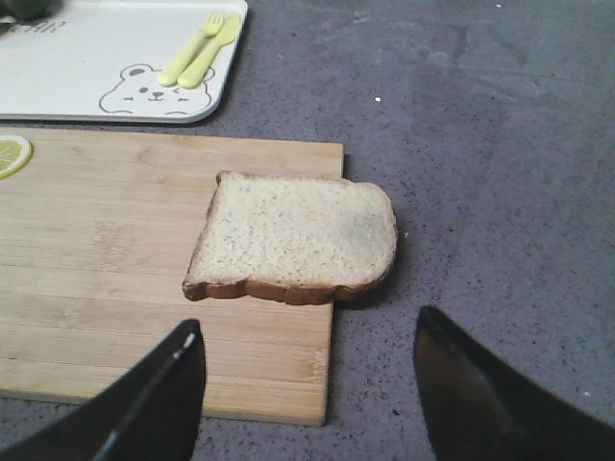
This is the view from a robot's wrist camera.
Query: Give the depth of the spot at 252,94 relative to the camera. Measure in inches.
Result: 19.6
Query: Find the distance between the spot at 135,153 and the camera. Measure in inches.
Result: 16.3
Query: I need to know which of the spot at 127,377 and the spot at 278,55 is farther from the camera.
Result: spot at 278,55
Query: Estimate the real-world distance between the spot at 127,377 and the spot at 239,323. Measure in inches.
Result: 8.7
